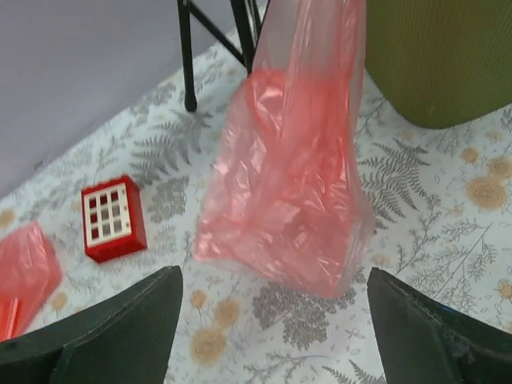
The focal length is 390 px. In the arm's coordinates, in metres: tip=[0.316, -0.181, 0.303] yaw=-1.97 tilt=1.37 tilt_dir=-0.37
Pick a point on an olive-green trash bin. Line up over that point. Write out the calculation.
Olive-green trash bin: pixel (455, 53)
Where the gripper would land: (310, 376)
Error right in the picture ~ 0.163 m
Error up in the picture ~ 0.293 m
Picture right, in the arm's axes = (cos(yaw), sin(yaw)) = (cos(-1.97), sin(-1.97)) = (-0.389, -0.921)
Picture up, in the arm's axes = (-sin(yaw), cos(yaw)) = (0.921, -0.389)
Move = error right * picture right + error up * picture up = 0.163 * (-0.389, -0.921) + 0.293 * (0.921, -0.389) = (0.206, -0.264) m
New position = tip + move = (0.316, -0.181) + (0.206, -0.264) = (0.522, -0.445) m
Distance to move = sqrt(0.206**2 + (-0.264)**2) = 0.335 m
Already lined up (within 0.02 m)? 0.335 >= 0.02, so no
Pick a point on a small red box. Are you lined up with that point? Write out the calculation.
Small red box: pixel (111, 204)
Where the gripper would land: (310, 376)
Error right in the picture ~ -0.238 m
Error up in the picture ~ 0.196 m
Picture right, in the arm's axes = (cos(yaw), sin(yaw)) = (cos(-1.97), sin(-1.97)) = (-0.389, -0.921)
Picture up, in the arm's axes = (-sin(yaw), cos(yaw)) = (0.921, -0.389)
Move = error right * picture right + error up * picture up = -0.238 * (-0.389, -0.921) + 0.196 * (0.921, -0.389) = (0.273, 0.143) m
New position = tip + move = (0.316, -0.181) + (0.273, 0.143) = (0.589, -0.038) m
Distance to move = sqrt(0.273**2 + 0.143**2) = 0.308 m
Lined up (within 0.02 m)? 0.308 >= 0.02, so no
